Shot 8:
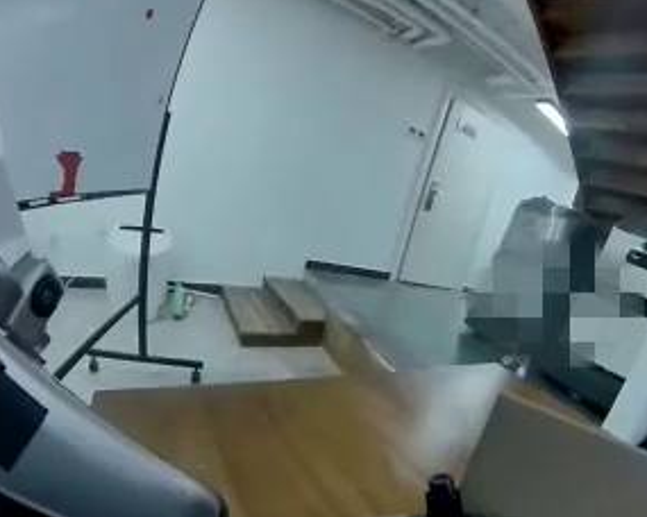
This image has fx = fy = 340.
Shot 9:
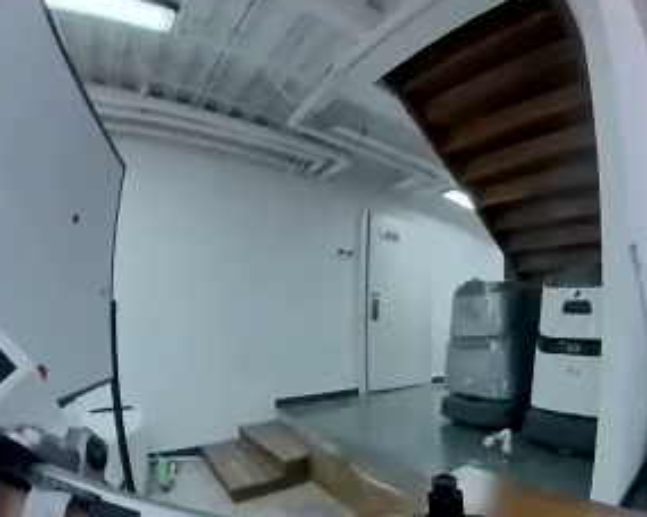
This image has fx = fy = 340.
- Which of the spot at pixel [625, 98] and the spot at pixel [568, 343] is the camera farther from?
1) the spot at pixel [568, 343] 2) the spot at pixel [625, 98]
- 1
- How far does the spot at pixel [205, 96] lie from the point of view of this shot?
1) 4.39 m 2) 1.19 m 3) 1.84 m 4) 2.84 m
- 4
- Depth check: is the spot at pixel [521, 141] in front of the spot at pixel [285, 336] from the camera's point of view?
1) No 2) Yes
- 2
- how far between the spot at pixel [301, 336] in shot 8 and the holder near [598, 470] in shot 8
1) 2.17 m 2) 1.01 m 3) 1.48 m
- 1
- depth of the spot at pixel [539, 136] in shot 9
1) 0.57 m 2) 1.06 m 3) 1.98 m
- 3
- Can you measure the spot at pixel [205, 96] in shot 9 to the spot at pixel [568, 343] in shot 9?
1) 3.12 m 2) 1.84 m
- 1
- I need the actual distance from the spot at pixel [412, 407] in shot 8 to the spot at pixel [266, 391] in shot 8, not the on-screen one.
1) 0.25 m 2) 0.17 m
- 2
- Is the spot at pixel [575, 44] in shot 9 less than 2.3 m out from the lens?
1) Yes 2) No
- 1
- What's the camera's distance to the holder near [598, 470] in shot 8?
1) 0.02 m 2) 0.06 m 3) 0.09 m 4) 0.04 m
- 2
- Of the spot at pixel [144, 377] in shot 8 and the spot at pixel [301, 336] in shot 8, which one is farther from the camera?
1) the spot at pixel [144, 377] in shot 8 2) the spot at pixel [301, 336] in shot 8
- 2
